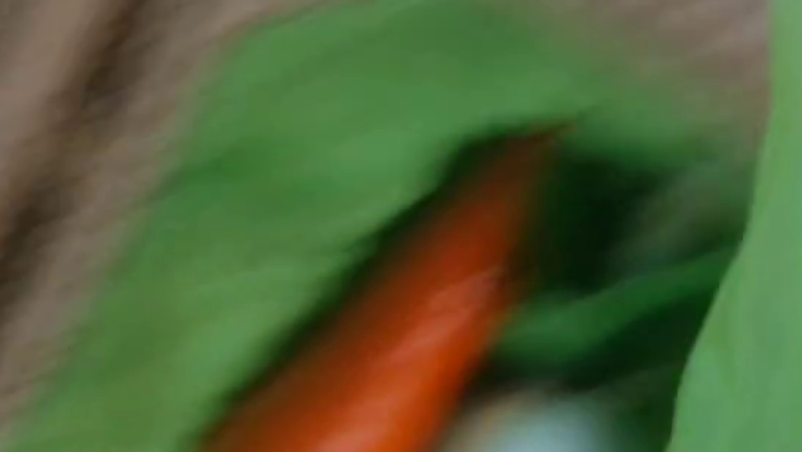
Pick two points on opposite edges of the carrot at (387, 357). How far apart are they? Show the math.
True size ≈ 3.6 cm
Endpoints: (340, 309), (452, 422)
Size in the image = sqrt((452 - 340)^2 + (422 - 309)^2) = 159 px
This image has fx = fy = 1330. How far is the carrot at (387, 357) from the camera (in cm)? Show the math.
Distance = focal length * true size / size in the image = 1330 * 3.6 / 159 = 30.1 cm
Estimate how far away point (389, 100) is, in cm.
26.6
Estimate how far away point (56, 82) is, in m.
0.262
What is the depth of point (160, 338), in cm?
25.5
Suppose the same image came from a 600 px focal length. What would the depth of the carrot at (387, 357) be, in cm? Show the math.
Distance = focal length * true size / size in the image = 600 * 3.6 / 159 = 13.6 cm
